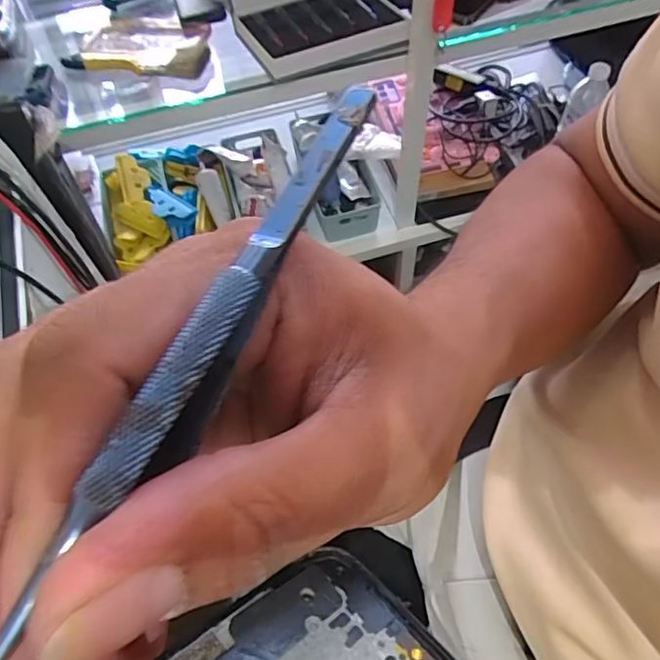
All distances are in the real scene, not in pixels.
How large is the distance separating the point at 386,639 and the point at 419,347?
61 millimetres

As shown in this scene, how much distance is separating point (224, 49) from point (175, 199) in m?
0.223

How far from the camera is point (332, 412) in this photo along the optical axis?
0.111 metres

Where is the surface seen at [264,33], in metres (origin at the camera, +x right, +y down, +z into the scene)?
(-0.079, -0.354, 0.677)

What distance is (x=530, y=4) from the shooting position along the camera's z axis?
0.750 meters

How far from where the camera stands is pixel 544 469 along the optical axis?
298mm

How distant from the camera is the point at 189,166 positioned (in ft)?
2.998

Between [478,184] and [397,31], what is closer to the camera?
[397,31]

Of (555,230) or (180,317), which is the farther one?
(555,230)

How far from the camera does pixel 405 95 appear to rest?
1.020 m

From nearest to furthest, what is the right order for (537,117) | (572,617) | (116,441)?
(116,441), (572,617), (537,117)

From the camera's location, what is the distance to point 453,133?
3.168 ft

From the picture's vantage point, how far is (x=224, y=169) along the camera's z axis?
0.899 metres

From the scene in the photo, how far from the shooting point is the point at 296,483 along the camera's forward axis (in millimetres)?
97

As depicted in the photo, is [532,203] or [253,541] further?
[532,203]

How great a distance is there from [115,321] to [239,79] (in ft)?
2.763

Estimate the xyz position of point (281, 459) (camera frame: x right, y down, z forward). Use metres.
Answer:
(-0.008, 0.023, 0.100)

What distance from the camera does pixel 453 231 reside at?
3.176ft

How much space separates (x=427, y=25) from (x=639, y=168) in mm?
479

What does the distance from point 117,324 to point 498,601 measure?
0.324 meters

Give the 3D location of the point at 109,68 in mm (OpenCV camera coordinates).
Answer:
(-268, -318, 689)

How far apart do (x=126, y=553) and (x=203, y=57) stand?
70.2 cm

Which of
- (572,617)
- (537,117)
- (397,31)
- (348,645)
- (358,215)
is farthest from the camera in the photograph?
(537,117)
